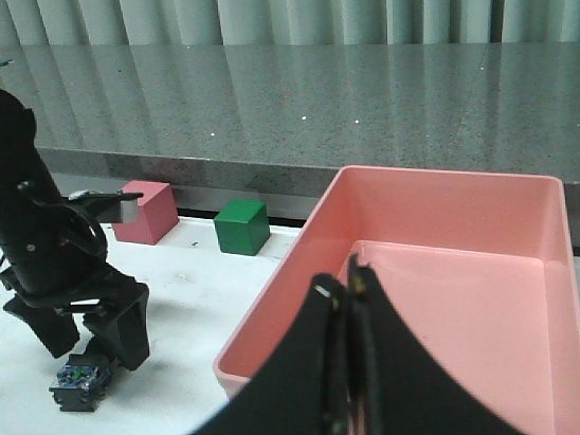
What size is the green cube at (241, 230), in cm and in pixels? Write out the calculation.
True span ≈ 6.7 cm
Opposite edges: (241, 200), (241, 254)
Span in the image = 254 − 200 = 54 px
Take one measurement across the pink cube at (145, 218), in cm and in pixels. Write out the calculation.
True span ≈ 8.0 cm
Opposite edges: (144, 242), (149, 182)
Span in the image = √((149 − 144)² + (242 − 182)²) = 60 px
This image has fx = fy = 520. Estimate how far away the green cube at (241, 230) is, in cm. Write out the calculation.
Depth = focal length × true span ÷ span in the image = 520 × 6.7 ÷ 54 = 64.5 cm
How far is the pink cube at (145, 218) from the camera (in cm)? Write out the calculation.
Depth = focal length × true span ÷ span in the image = 520 × 8.0 ÷ 60 = 69.3 cm
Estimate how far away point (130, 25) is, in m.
1.408
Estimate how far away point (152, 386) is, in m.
0.474
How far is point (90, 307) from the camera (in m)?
0.447
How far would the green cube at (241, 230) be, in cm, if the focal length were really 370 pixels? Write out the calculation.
Depth = focal length × true span ÷ span in the image = 370 × 6.7 ÷ 54 = 45.9 cm
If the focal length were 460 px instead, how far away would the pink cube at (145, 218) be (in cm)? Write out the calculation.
Depth = focal length × true span ÷ span in the image = 460 × 8.0 ÷ 60 = 61.3 cm
